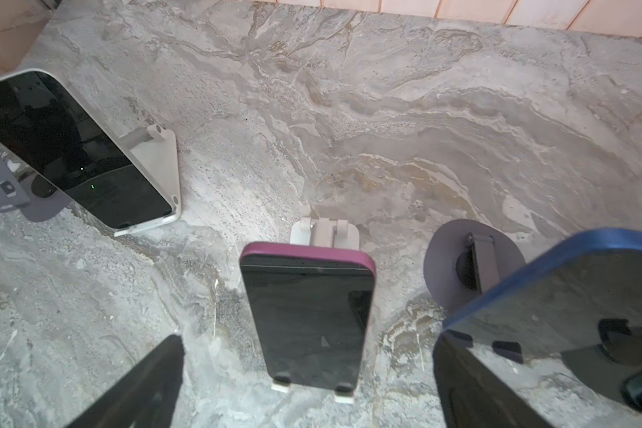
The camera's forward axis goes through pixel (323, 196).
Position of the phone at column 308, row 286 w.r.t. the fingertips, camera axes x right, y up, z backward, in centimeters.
(0.2, 0.6, -4.7)

